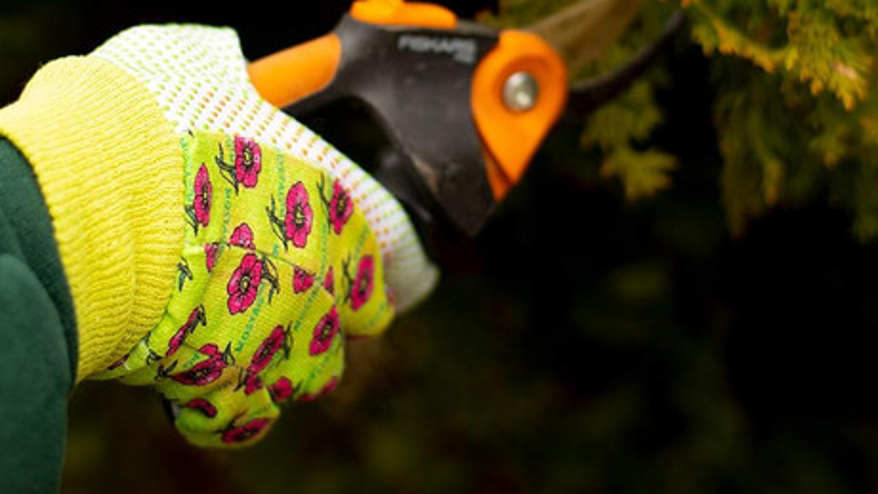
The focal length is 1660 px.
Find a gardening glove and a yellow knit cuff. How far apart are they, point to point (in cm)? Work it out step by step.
Gardening glove: at (205, 229), depth ~ 51.0 cm
Yellow knit cuff: at (100, 195), depth ~ 49.1 cm
Difference across the image ~ 3.1 cm
Depth difference = 51.0 - 49.1 = 1.9 cm
Straight-line distance = sqrt(difference across the image**2 + depth difference**2) = sqrt(3.1**2 + 1.9**2) = 3.6 cm
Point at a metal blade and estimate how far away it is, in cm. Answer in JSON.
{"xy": [592, 21], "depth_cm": 59.0}
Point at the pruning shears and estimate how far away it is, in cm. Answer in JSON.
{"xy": [462, 88], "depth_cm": 56.0}
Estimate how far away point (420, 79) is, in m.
0.56
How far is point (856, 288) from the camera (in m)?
0.74
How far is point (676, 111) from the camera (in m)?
0.68
